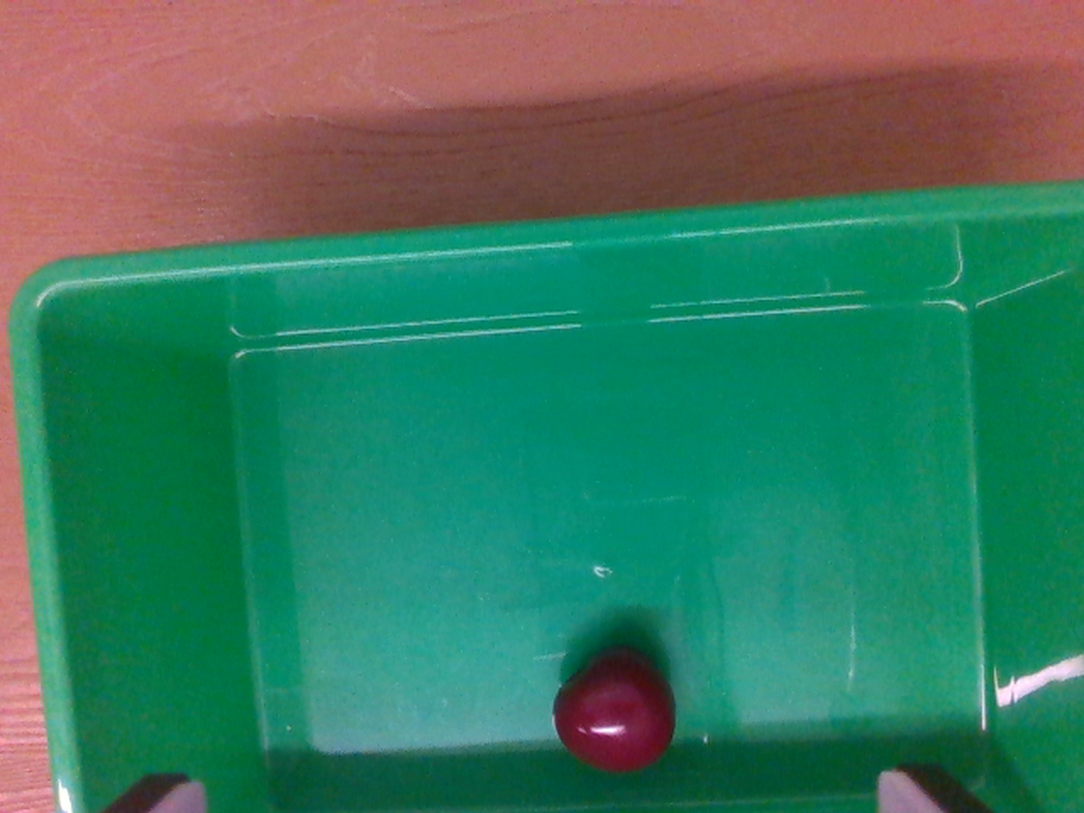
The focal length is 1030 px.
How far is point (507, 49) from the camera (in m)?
0.47
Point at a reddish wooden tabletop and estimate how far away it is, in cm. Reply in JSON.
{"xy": [508, 100], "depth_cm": 47.2}
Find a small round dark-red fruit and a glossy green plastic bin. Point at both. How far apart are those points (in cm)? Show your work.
Small round dark-red fruit: pixel (615, 712), depth ~ 44.3 cm
Glossy green plastic bin: pixel (136, 508), depth ~ 41.0 cm
Difference in the image plane ~ 21.1 cm
Depth difference = 44.3 - 41.0 = 3.3 cm
Total distance = sqrt(difference in the image plane**2 + depth difference**2) = sqrt(21.1**2 + 3.3**2) = 21.4 cm
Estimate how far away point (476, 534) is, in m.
0.49
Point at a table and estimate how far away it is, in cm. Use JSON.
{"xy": [341, 119], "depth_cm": 47.8}
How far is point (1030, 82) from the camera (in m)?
0.46
